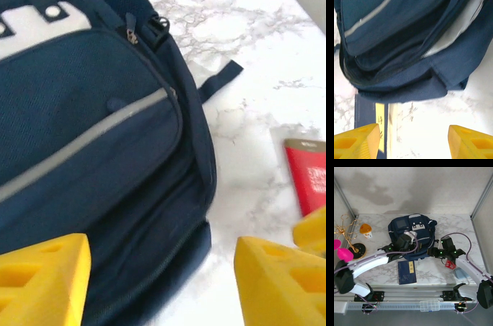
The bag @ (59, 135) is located 17 cm from the end effector's fingertips.
